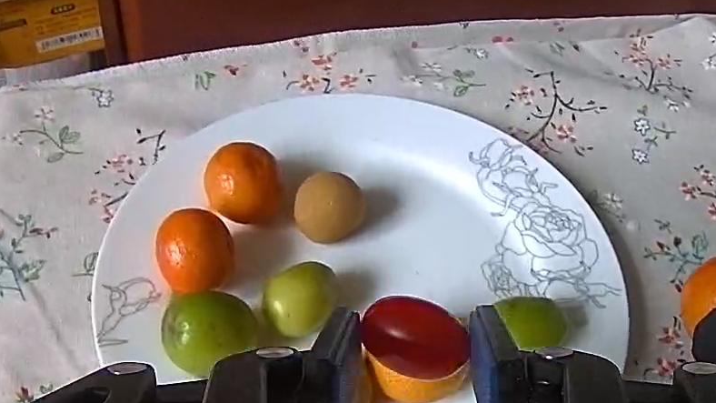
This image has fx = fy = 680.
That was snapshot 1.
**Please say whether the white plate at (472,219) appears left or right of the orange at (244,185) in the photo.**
Right

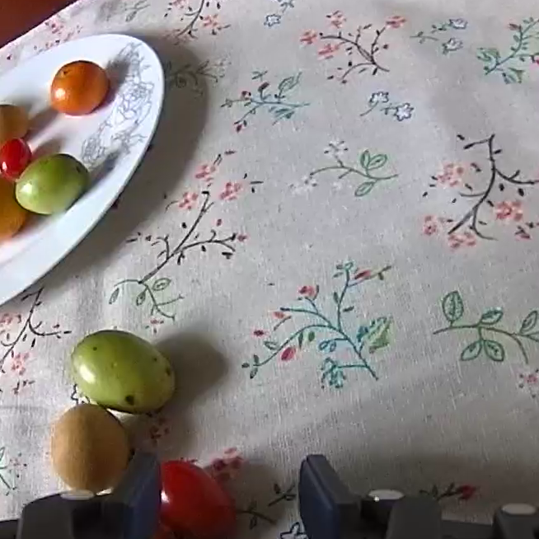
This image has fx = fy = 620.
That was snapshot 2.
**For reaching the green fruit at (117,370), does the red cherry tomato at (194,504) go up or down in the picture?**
Up

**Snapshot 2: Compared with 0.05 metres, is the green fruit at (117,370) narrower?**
Yes

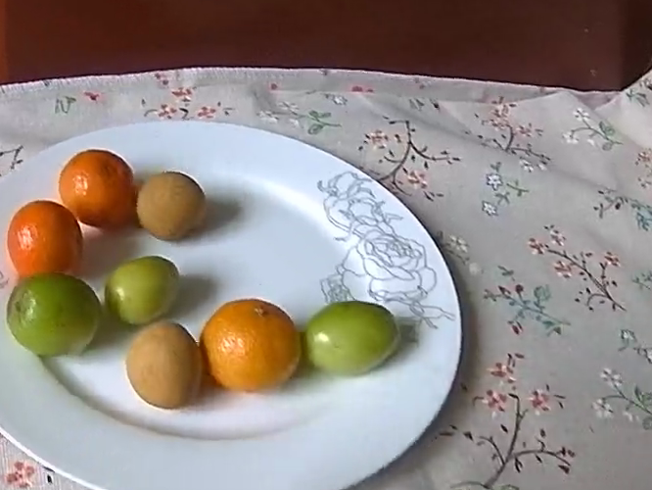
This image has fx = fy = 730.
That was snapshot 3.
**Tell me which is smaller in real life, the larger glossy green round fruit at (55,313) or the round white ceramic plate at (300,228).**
The larger glossy green round fruit

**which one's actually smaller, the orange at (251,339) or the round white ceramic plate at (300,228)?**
The orange

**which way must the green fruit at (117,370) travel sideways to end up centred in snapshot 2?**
Right

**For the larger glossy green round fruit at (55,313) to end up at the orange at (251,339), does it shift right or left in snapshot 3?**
Right

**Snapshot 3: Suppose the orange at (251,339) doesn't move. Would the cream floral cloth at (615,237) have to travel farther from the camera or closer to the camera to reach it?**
Closer

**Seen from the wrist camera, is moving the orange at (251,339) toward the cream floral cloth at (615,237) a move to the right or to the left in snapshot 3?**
Right

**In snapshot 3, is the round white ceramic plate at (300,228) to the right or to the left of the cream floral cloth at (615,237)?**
Left

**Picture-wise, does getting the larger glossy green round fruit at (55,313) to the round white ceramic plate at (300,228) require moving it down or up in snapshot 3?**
Up

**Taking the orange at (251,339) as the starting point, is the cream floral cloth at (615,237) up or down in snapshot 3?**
Up

